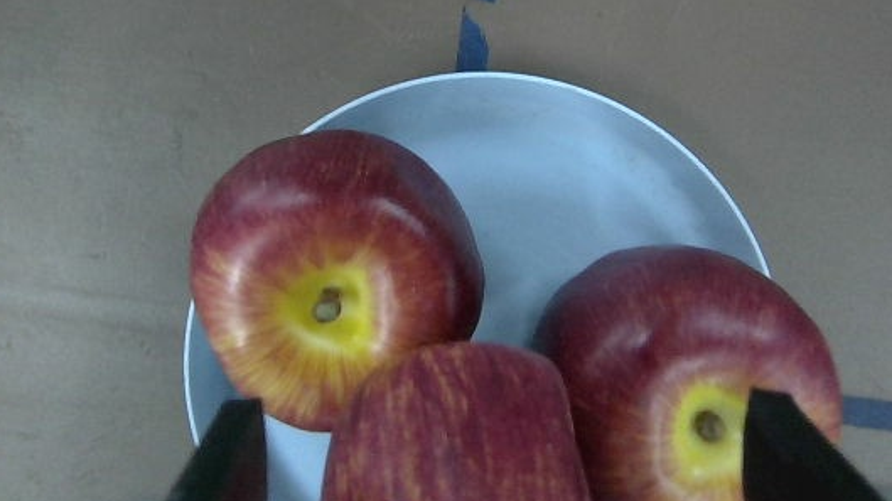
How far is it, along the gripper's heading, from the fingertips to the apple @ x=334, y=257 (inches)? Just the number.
1.1
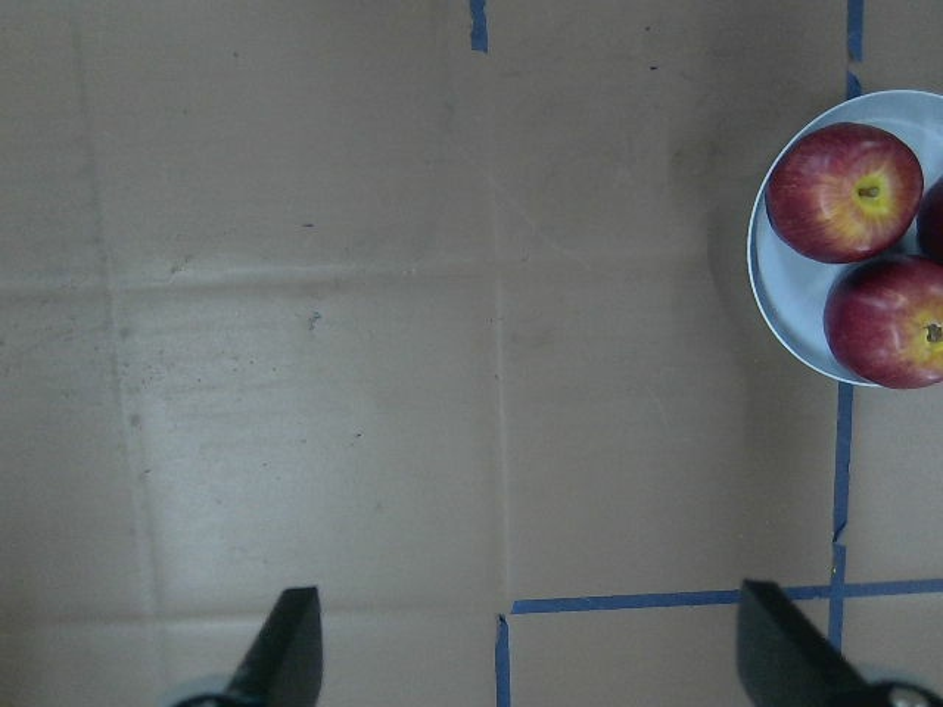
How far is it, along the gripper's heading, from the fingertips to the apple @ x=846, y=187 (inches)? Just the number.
8.8
